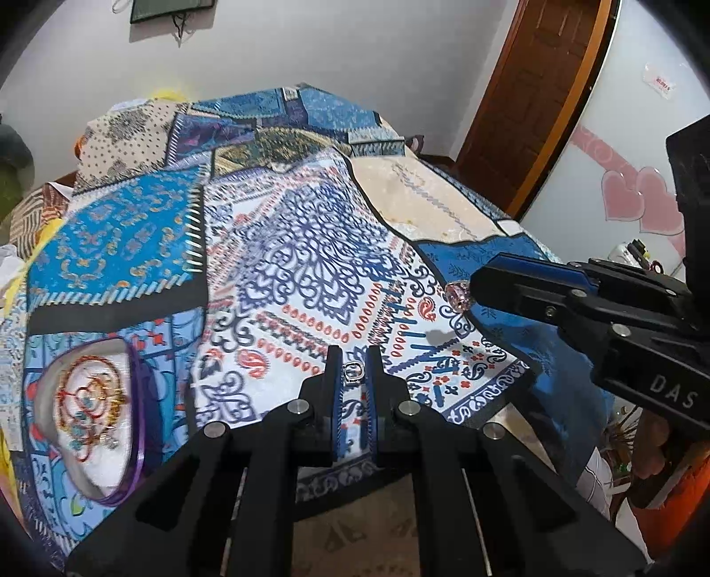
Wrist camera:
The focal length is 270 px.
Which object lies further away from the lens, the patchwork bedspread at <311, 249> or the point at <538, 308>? the patchwork bedspread at <311, 249>
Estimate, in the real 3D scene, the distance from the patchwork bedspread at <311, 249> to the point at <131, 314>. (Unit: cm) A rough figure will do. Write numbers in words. fifteen centimetres
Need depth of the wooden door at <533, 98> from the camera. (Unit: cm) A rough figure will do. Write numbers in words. one hundred nineteen centimetres
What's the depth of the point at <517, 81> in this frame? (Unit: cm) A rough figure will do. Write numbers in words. one hundred twenty-four centimetres
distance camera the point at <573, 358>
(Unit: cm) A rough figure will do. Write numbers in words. thirteen centimetres
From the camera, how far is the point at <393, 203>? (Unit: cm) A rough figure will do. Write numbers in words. twenty-eight centimetres
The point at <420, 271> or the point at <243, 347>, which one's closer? the point at <243, 347>
